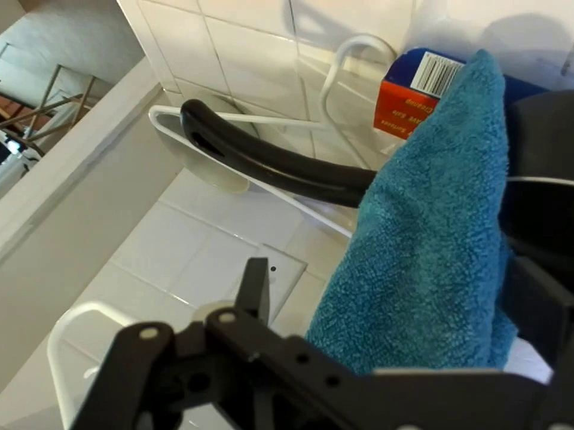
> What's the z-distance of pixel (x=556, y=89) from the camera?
About 12.5 in.
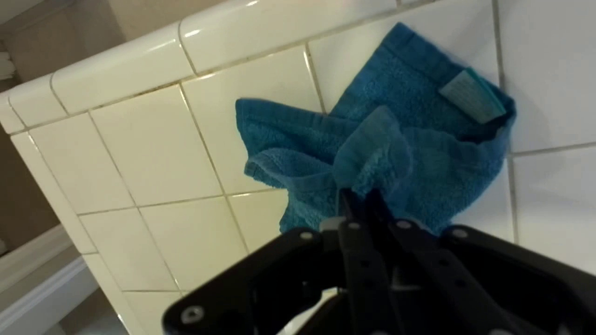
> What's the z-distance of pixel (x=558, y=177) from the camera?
About 8.5 in.
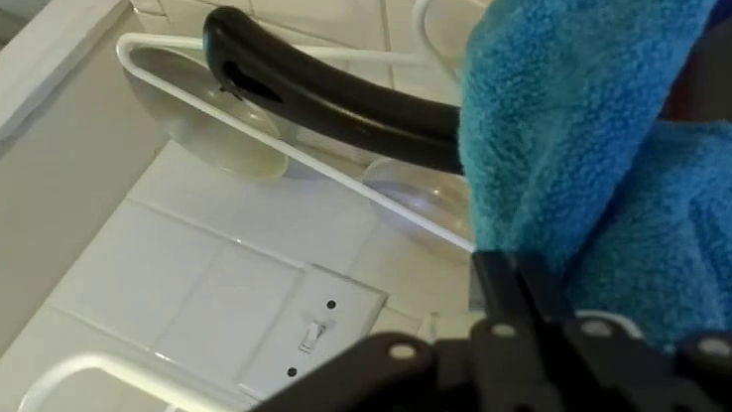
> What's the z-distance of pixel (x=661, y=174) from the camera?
About 6.2 in.
